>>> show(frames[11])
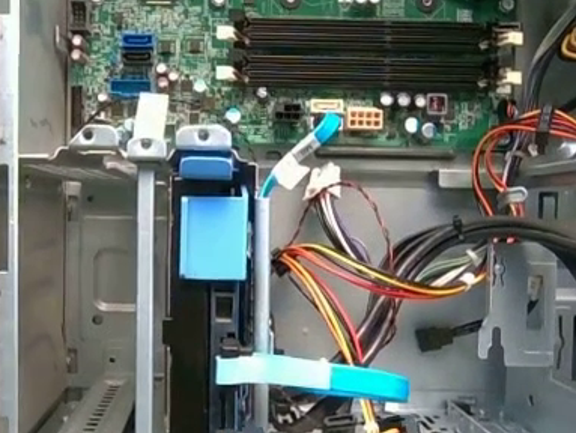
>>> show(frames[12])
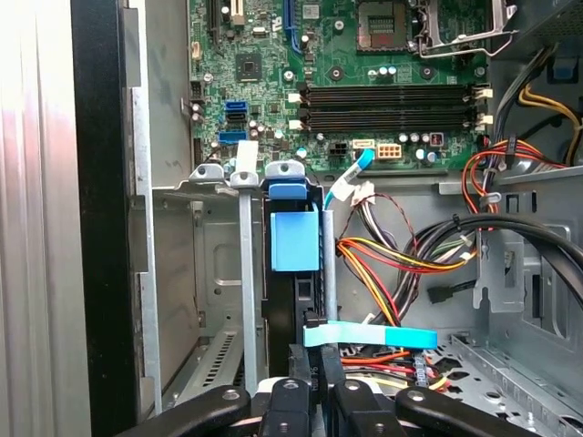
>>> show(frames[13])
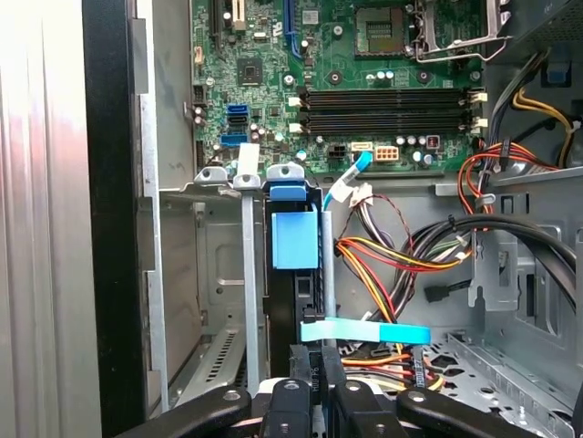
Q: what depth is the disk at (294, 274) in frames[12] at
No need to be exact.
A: 16 centimeters.
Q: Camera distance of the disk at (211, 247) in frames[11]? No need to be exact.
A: 18 centimeters.
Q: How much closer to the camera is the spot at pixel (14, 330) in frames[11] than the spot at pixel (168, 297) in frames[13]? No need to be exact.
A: 7 centimeters.
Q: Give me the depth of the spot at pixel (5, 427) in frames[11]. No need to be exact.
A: 17 centimeters.
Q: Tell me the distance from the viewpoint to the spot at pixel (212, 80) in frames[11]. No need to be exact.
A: 32 centimeters.
